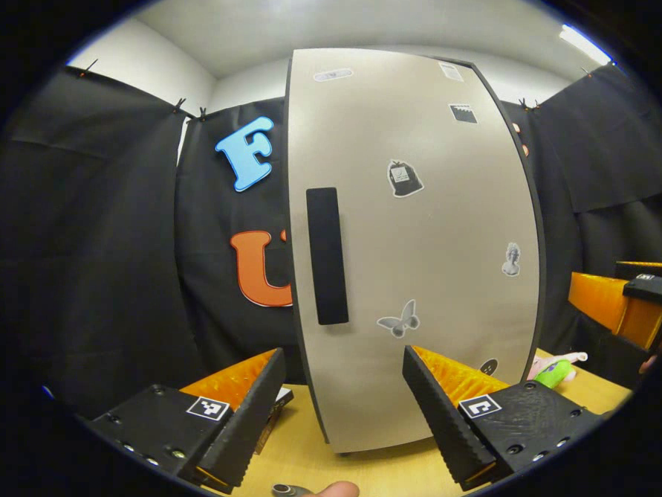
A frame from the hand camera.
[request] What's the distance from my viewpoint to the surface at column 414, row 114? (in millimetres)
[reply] Approximately 252 mm.
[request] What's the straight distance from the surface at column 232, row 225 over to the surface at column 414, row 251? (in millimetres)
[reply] Around 716 mm, point to point.
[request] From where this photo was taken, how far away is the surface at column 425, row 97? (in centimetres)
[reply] About 25.2 cm.
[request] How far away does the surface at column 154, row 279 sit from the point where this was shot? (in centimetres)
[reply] It's 65.0 cm away.
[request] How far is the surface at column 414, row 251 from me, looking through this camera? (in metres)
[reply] 0.247 m.
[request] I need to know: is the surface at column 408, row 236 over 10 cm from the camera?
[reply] Yes.
